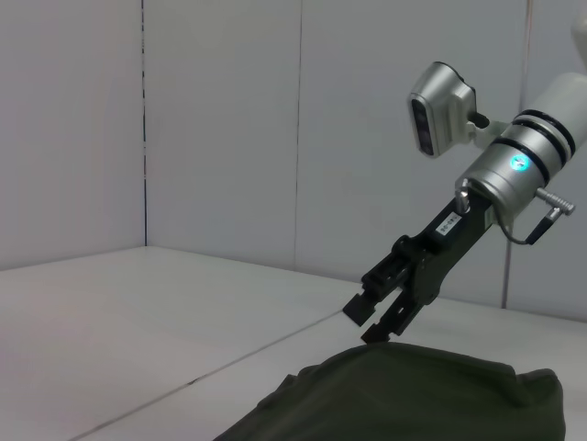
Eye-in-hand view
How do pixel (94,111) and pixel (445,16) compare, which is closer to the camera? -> pixel (445,16)
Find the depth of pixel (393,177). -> 901 mm
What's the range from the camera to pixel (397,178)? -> 898 mm
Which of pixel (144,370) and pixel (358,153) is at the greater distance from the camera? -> pixel (358,153)
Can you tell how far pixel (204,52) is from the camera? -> 1066 mm
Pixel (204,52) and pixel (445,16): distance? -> 455 mm
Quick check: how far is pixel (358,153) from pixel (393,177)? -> 72 mm
